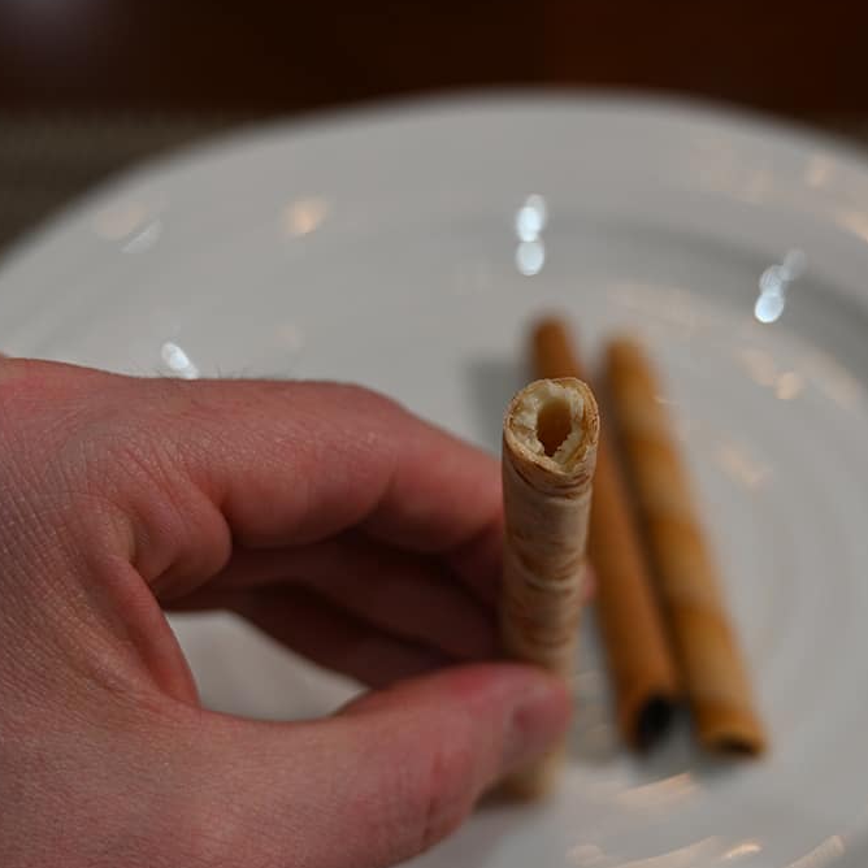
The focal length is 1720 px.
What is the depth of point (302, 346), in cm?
40.8
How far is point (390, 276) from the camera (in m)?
0.42
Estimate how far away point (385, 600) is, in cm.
33.8
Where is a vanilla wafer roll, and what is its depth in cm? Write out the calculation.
Pixel: (620, 576)
Endpoints: (558, 320), (658, 738)
Span in pixels = √((658 − 558)² + (738 − 320)²) = 430 px
True span ≈ 9.0 cm
Distance = focal length × true span ÷ span in pixels = 1720 × 9.0 ÷ 430 = 36.0 cm
